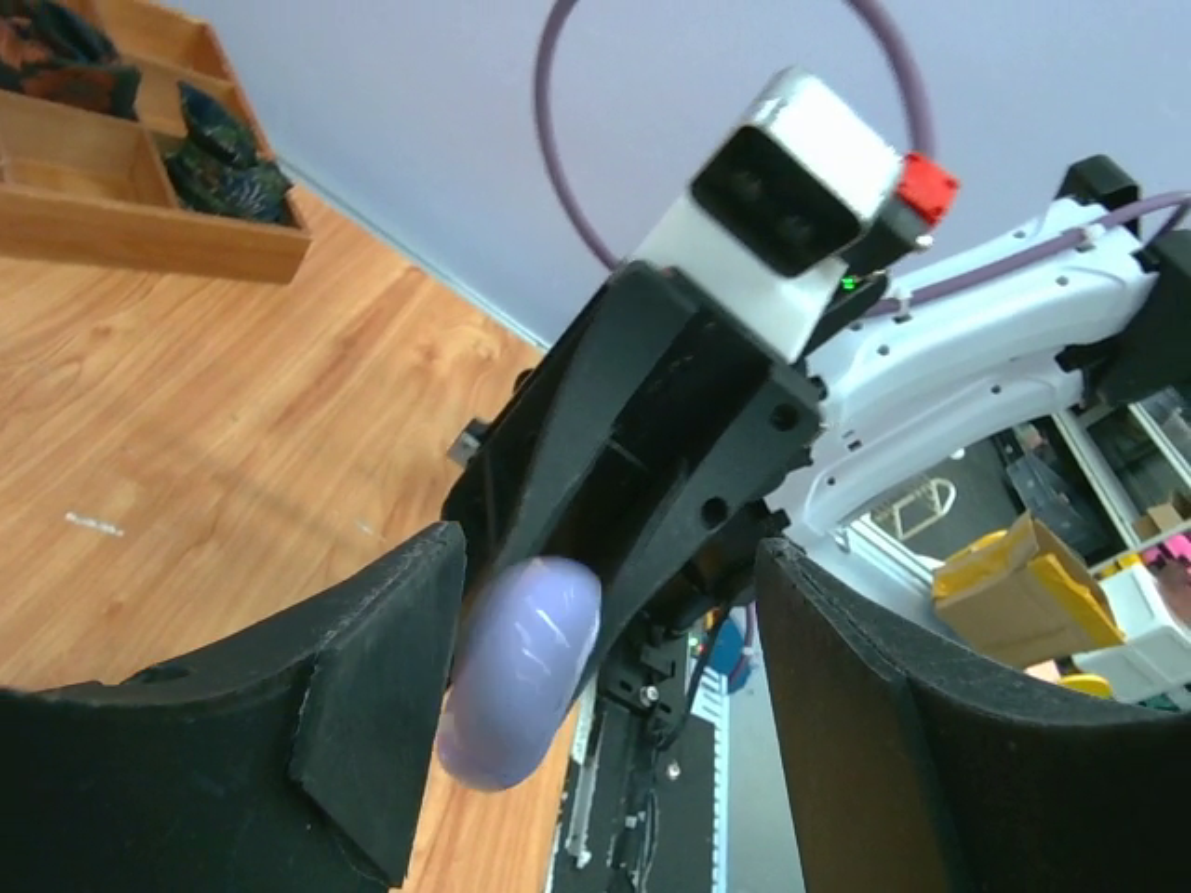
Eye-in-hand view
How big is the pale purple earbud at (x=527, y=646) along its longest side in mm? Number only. 50
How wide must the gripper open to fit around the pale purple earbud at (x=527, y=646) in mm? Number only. 26
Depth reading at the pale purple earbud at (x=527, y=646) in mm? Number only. 145
